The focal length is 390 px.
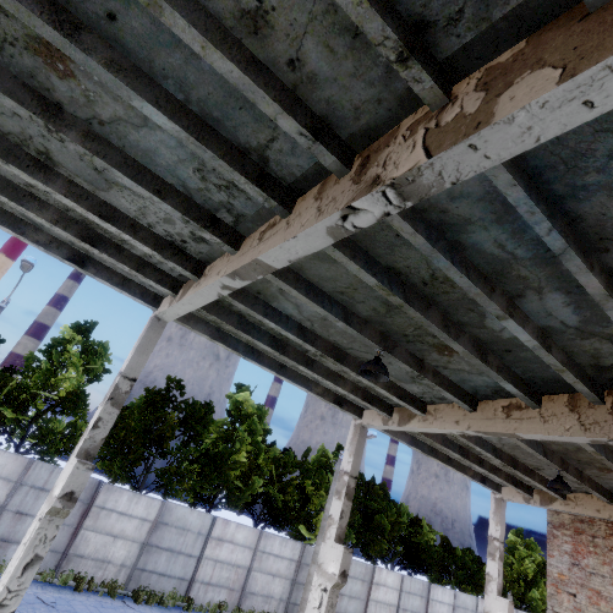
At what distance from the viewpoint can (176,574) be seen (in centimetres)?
1960

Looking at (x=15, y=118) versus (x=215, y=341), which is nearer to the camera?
(x=15, y=118)

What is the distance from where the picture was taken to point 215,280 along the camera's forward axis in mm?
5628

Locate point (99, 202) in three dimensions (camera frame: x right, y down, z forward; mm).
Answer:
(-3030, -1544, 5706)

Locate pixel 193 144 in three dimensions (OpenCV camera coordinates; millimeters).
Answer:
(-1174, -1700, 4011)

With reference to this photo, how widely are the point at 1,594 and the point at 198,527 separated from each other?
16373 millimetres

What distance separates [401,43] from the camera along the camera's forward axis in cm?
269

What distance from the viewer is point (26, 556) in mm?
6025

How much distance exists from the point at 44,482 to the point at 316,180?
1908 centimetres

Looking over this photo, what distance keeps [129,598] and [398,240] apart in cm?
2024

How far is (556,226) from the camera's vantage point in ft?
12.3

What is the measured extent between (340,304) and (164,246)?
2967 mm

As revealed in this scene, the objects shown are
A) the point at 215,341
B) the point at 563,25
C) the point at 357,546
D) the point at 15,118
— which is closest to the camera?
the point at 563,25

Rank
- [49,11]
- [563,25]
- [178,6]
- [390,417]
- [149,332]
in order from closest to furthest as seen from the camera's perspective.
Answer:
[563,25] < [178,6] < [49,11] < [149,332] < [390,417]

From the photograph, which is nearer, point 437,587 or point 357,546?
point 437,587

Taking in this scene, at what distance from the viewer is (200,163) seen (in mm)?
4613

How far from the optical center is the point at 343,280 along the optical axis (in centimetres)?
592

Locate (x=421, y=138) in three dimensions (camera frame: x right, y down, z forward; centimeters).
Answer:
(91, -133, 300)

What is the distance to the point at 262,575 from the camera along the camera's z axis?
72.4 feet

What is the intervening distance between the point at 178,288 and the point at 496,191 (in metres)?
5.48

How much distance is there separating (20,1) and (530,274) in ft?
19.2

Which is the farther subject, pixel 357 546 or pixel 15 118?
pixel 357 546

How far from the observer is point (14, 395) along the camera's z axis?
1895cm
